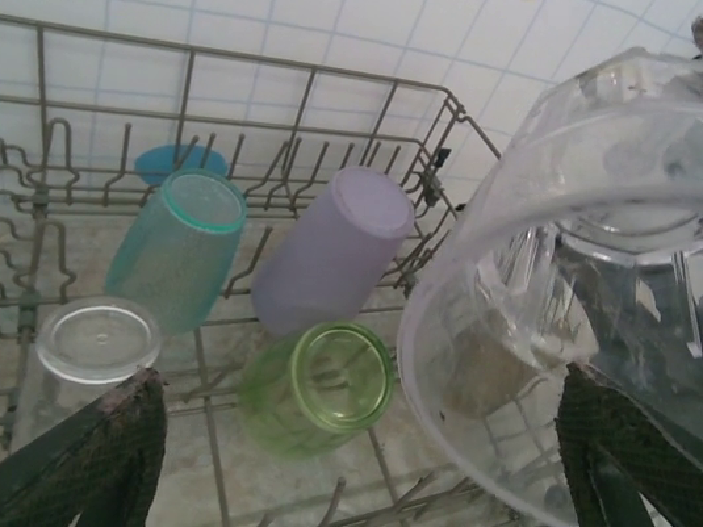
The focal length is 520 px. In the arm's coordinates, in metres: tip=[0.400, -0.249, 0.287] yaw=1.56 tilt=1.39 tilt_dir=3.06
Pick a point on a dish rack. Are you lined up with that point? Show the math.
Dish rack: pixel (41, 192)
Where the gripper would land if lowered straight down: below the picture
Error right in the picture ~ -0.196 m
Error up in the picture ~ 0.294 m
Picture right, in the arm's axes = (cos(yaw), sin(yaw)) = (cos(1.56), sin(1.56)) = (0.011, 1.000)
Picture up, in the arm's axes = (-sin(yaw), cos(yaw)) = (-1.000, 0.011)
Move = error right * picture right + error up * picture up = -0.196 * (0.011, 1.000) + 0.294 * (-1.000, 0.011) = (-0.296, -0.193) m
Target = tip + move = (0.400, -0.249) + (-0.296, -0.193) = (0.104, -0.442) m
Distance to move = sqrt((-0.296)**2 + (-0.193)**2) = 0.353 m
Lined up (within 0.02 m)? 0.353 >= 0.02, so no
